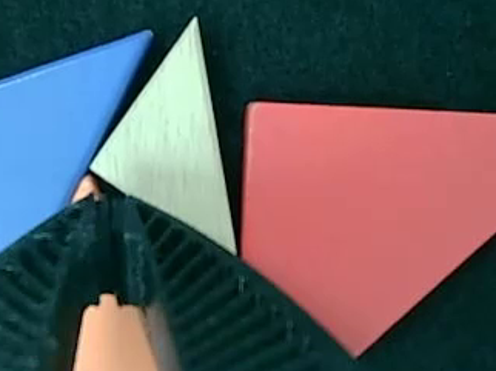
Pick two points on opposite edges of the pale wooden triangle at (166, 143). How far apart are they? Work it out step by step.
Physical size ≈ 2.3 cm
Edge pixels: (96, 155), (215, 135)
Size in pixels = sqrt((215 - 96)^2 + (155 - 135)^2) = 121 px
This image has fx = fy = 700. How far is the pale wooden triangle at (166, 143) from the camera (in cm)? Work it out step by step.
Distance from the camera = focal length * physical size / size in pixels = 700 * 2.3 / 121 = 13.3 cm
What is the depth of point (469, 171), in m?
0.13
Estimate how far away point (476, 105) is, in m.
0.14
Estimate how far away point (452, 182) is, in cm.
13.1
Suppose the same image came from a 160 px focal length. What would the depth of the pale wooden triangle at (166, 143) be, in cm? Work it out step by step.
Distance from the camera = focal length * physical size / size in pixels = 160 * 2.3 / 121 = 3.0 cm
